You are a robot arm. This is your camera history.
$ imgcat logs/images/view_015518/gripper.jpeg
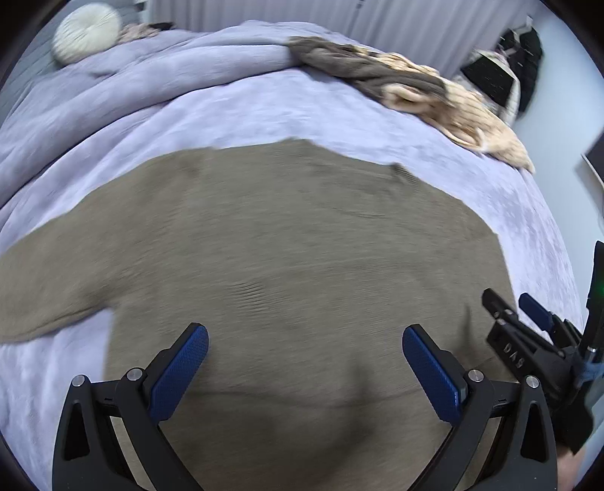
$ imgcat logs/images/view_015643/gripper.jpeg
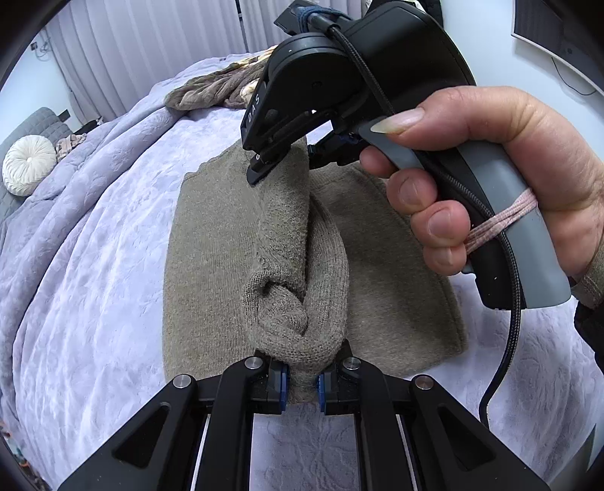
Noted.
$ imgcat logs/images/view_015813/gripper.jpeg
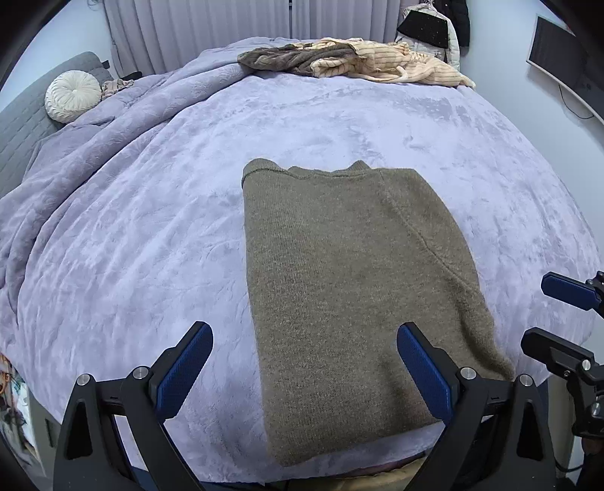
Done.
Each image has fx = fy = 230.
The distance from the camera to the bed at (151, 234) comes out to two hundred fifty-six millimetres.
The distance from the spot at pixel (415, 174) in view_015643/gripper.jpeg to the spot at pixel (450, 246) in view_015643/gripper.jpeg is thirty-one millimetres.
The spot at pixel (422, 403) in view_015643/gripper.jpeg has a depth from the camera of fifty-seven millimetres.
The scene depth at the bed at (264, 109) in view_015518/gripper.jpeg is two hundred seventy-eight millimetres.
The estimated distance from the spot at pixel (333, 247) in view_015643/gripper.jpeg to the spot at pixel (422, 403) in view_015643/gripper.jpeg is ninety-six millimetres.
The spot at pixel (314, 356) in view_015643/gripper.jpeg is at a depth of eighty-five millimetres.
